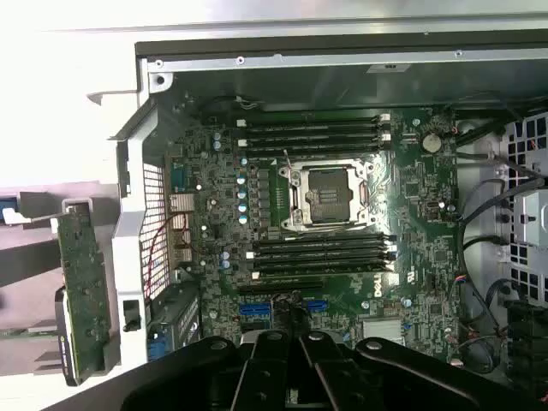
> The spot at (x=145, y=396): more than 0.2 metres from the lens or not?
No
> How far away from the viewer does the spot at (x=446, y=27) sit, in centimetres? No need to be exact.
Around 37 centimetres
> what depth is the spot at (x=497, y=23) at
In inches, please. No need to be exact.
Around 15 inches
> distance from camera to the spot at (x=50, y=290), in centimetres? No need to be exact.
Around 37 centimetres
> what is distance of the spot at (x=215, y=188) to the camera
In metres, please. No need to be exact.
Around 0.36 metres
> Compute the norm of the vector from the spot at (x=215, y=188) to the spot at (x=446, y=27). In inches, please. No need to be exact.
Around 12 inches
